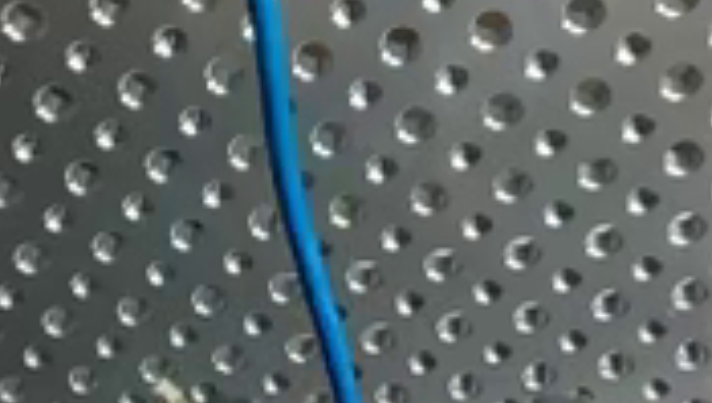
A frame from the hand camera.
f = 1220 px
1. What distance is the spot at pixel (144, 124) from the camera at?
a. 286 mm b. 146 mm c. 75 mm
a.
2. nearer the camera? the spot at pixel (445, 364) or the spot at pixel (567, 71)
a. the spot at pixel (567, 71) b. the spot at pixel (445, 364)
a.
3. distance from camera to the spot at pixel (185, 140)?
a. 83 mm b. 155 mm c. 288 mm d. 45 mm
c.
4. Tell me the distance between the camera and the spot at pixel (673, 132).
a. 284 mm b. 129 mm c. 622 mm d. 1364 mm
a.
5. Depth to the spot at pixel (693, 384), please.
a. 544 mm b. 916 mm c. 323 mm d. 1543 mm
c.
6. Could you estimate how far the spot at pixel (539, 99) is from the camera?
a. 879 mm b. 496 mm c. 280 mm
c.
